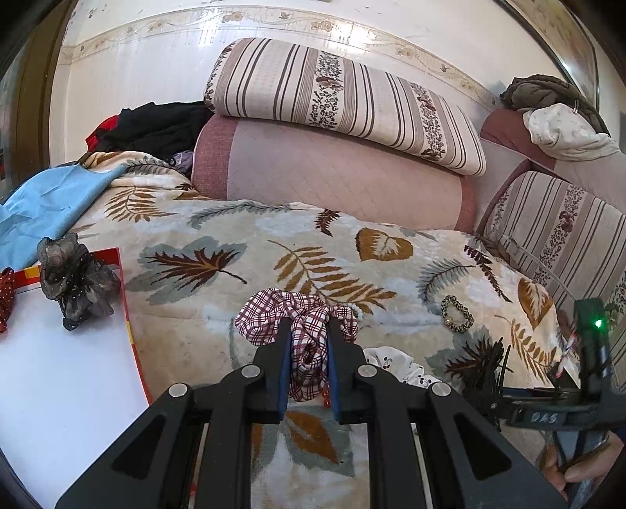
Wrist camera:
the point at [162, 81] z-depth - 20.5 inches
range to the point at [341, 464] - 5.1 inches
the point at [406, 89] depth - 19.7 inches
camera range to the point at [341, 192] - 20.8 inches
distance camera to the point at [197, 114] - 20.0 inches
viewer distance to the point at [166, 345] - 6.8 inches
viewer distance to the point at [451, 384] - 8.0 inches
